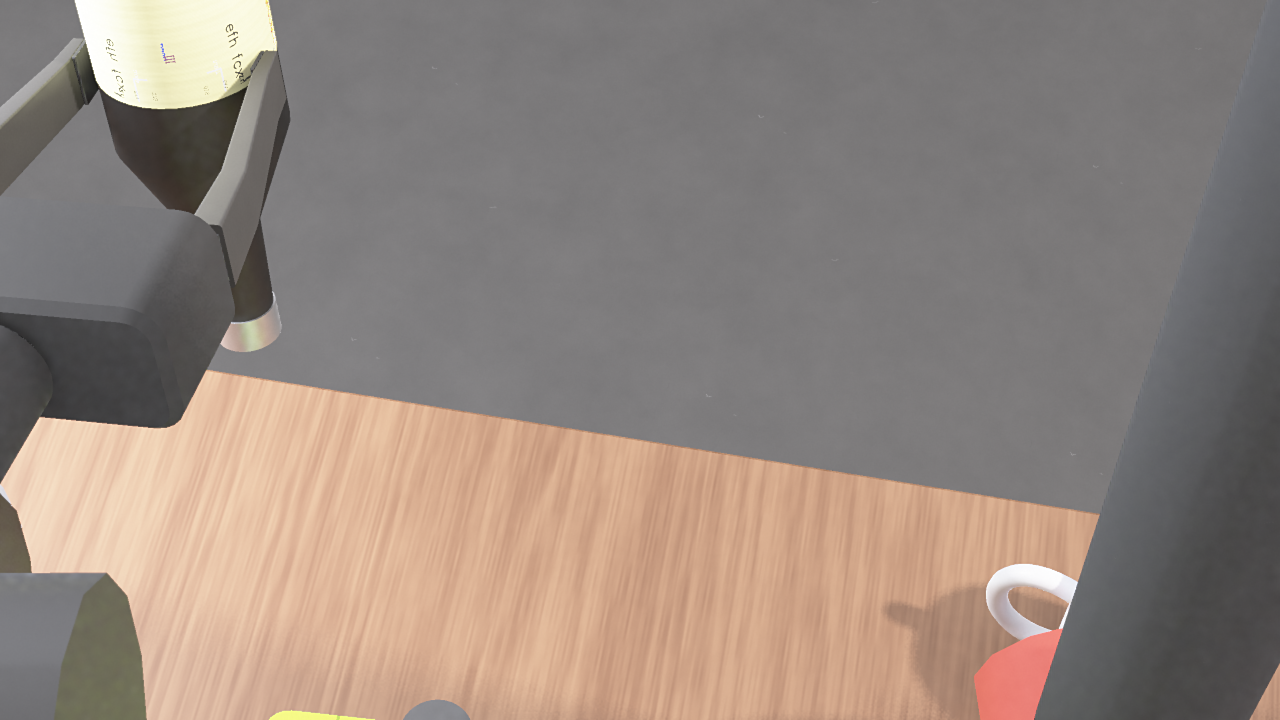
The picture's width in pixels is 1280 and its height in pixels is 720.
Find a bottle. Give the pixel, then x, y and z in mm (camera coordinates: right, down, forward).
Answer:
(187, 113), at (-184, -100, 882)

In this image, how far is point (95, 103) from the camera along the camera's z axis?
198.8 cm

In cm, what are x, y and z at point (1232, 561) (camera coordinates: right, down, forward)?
(16.9, 5.8, 61.8)

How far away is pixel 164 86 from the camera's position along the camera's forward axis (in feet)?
2.86

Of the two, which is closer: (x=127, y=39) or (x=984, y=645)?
(x=127, y=39)

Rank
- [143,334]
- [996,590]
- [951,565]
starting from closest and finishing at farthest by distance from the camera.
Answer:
1. [143,334]
2. [996,590]
3. [951,565]

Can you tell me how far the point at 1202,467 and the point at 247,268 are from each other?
0.51 m

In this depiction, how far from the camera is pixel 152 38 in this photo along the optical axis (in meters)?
0.86

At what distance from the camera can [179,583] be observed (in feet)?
3.39

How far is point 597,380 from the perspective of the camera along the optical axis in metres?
1.84

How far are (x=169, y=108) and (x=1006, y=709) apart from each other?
1.353ft

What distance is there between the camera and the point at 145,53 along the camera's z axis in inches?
33.96

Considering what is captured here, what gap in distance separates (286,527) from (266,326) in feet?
0.37

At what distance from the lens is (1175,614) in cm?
65.6

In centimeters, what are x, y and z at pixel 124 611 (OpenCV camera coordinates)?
(-12.5, 6.1, 52.5)

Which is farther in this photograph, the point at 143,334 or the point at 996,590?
the point at 996,590

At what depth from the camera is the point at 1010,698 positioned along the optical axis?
0.85 metres

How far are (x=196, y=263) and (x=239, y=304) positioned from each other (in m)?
0.21
